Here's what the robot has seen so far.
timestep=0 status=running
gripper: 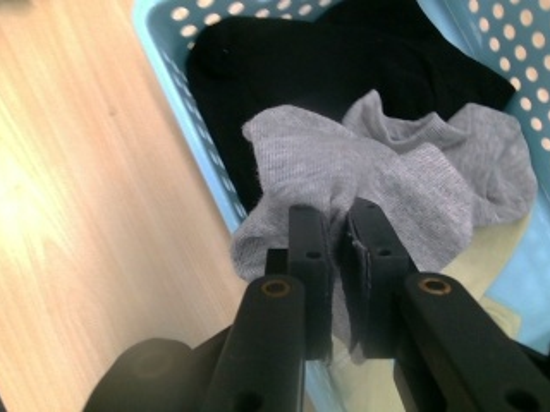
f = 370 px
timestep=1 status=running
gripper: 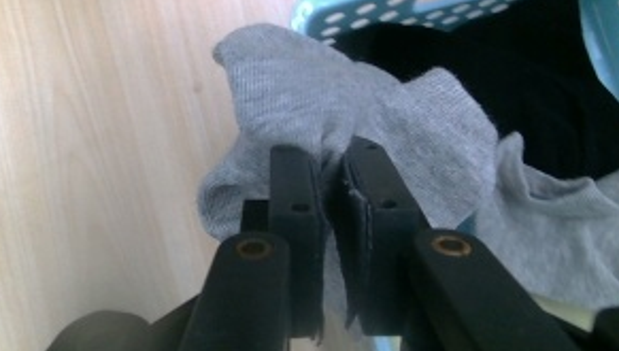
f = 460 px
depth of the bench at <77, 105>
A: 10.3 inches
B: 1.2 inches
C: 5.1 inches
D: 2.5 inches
A: 10.3 inches

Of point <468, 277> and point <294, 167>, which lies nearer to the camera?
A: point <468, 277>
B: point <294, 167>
A: point <468, 277>

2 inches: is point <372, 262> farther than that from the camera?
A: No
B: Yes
B: Yes

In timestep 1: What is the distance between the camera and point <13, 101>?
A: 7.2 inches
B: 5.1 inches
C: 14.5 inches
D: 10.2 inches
D: 10.2 inches

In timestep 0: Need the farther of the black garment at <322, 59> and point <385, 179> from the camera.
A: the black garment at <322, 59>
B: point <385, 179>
A: the black garment at <322, 59>

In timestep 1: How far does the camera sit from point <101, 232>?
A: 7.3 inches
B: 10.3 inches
B: 10.3 inches

